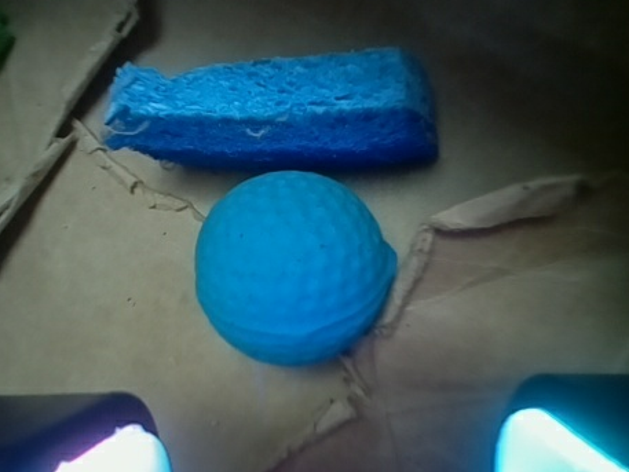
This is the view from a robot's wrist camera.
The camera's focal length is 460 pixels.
Prompt: Range to the blue ball located at (296, 266)?
Response: The distance from the camera to the blue ball located at (296, 266) is 8 cm.

Prompt: depth of the point at (478, 350) relative to the point at (260, 263), how much more
Response: Depth-wise, the point at (478, 350) exceeds the point at (260, 263) by 2 cm.

Prompt: Is it more than 14 cm from the camera to the blue sponge located at (270, 110)? Yes or no?
Response: No

Prompt: Now determine: the point at (119, 54) or the point at (427, 212), which is farther from the camera?
Response: Depth comparison of the point at (119, 54) and the point at (427, 212): the farther is the point at (119, 54).

Prompt: how far between the point at (481, 143) and the blue sponge located at (270, 110)
Response: A straight line from the point at (481, 143) to the blue sponge located at (270, 110) would be 5 cm long.

Prompt: Depth comparison between the point at (275, 17) and the point at (346, 332): which is farther?
Response: Ranking the point at (275, 17) and the point at (346, 332) by depth, the farther comes out as the point at (275, 17).

Prompt: What is the true 3D distance from the point at (427, 212) to the blue ball located at (296, 266)?
Response: As the crow flies, the point at (427, 212) to the blue ball located at (296, 266) is 4 cm.

